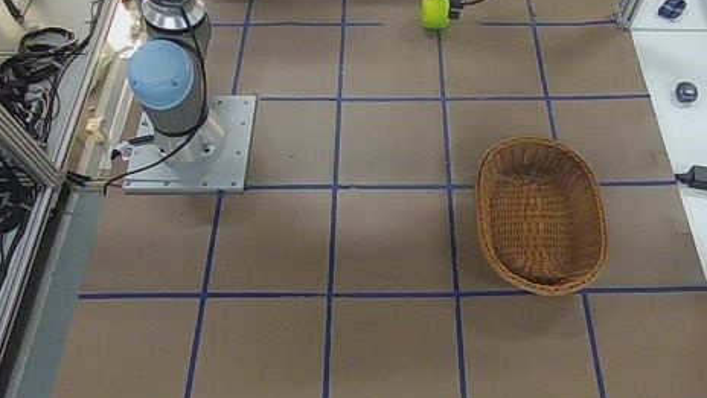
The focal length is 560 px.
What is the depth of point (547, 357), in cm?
100.1
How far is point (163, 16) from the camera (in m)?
1.056
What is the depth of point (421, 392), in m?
0.974
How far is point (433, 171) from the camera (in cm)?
120.0
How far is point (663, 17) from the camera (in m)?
1.521
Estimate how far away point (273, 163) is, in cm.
121.7
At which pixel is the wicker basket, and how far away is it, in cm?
(543, 229), 111.1 cm
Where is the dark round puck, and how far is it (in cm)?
(684, 92), 138.7 cm
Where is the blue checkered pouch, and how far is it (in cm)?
(672, 6), 152.7 cm
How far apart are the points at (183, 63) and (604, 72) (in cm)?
94.2
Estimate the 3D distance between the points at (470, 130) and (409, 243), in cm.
31.5
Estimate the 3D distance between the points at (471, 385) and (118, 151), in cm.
88.1
